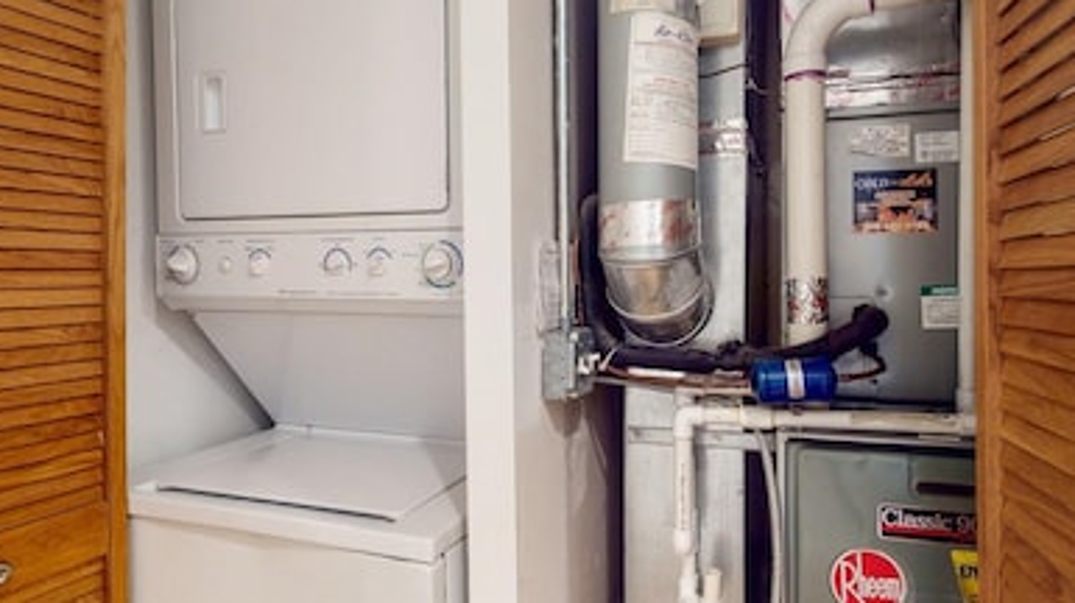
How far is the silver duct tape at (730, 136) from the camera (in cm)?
161.8
